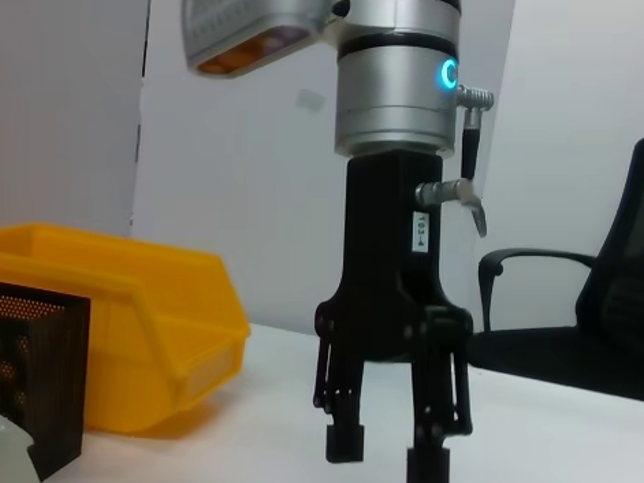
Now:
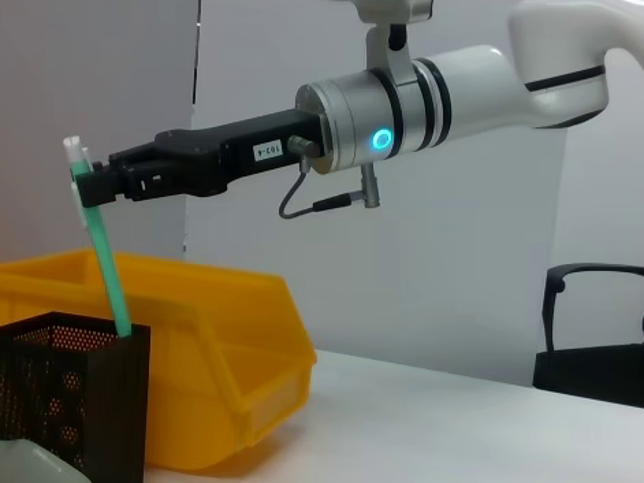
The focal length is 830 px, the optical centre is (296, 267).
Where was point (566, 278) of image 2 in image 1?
[504, 262]
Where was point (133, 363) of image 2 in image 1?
[74, 331]
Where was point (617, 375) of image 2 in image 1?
[549, 356]
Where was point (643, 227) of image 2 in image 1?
[580, 215]
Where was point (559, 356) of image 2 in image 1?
[495, 336]
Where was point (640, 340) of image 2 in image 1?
[573, 323]
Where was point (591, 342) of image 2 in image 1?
[528, 324]
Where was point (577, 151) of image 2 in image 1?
[521, 139]
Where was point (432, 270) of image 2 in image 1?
hidden
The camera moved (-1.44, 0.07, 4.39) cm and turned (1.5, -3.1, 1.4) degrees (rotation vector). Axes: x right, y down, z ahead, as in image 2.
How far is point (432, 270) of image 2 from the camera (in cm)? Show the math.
Match in image 1: hidden, so can't triangulate
Depth by eye ≈ 88.6 cm
